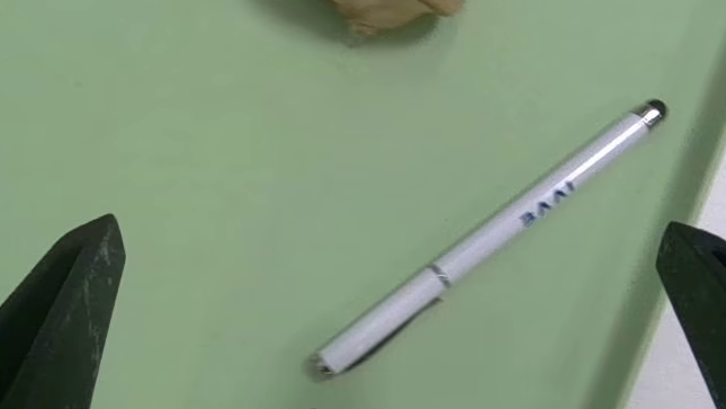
> Need the farther of point (724, 107) and point (90, 369) from the camera.
point (724, 107)
> How far into the scene is point (642, 218), counting from the camera (mm)? A rough figure will do. Don't use digits.
two hundred thirty-nine millimetres
> How far from point (82, 83) is point (233, 321) (mm)? A rough figure will do. Don't use digits.
eighty-nine millimetres
> Now find how far point (646, 61) is from point (90, 369). In mm, please. A rough figure will do. Don't use digits.
two hundred seven millimetres
> Give me the range from the camera to point (646, 61). In mm, please. A rough figure will do. Don't use digits.
two hundred forty-seven millimetres
